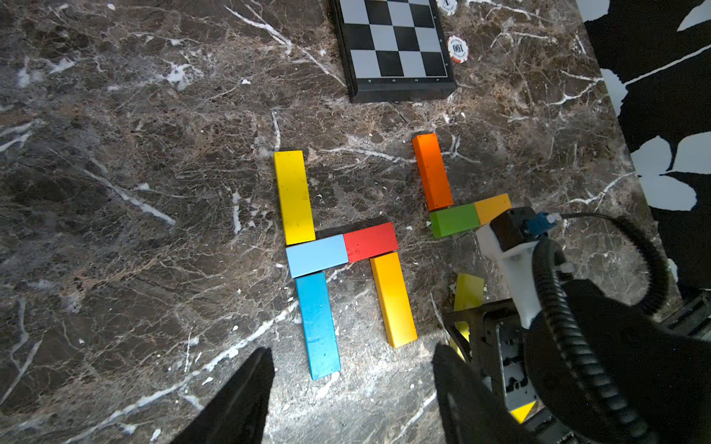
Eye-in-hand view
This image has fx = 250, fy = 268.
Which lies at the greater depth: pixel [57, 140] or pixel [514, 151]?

Pixel [514, 151] is more distant.

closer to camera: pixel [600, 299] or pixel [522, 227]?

pixel [600, 299]

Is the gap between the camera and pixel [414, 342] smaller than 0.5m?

yep

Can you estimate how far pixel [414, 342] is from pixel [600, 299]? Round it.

Around 0.20m.

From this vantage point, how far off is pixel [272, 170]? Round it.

Somewhere near 0.27m.

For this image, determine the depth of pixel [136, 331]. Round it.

It's roughly 0.21m from the lens.

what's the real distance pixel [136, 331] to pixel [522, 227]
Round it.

I get 0.34m.

